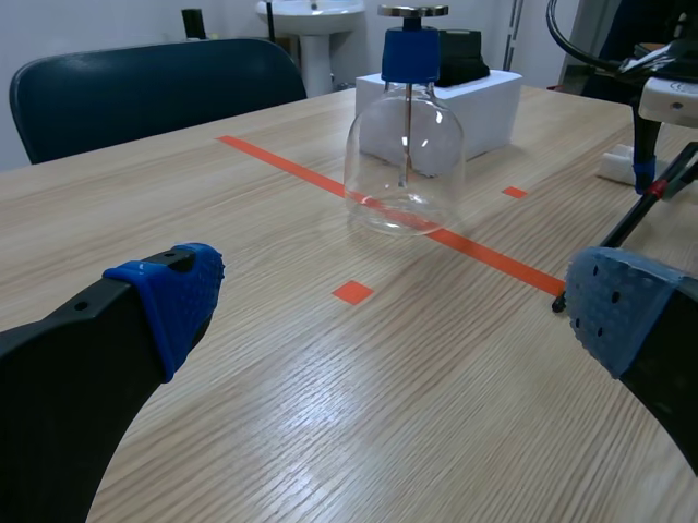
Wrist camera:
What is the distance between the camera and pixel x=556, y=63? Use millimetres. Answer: approximately 2463 millimetres
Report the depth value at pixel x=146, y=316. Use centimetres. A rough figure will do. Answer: approximately 8 centimetres
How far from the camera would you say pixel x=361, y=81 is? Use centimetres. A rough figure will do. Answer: approximately 44 centimetres
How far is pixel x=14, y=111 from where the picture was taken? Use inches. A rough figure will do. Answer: approximately 20 inches
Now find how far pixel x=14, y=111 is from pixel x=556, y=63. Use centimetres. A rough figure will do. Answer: approximately 271 centimetres
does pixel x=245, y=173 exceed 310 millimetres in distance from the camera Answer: yes
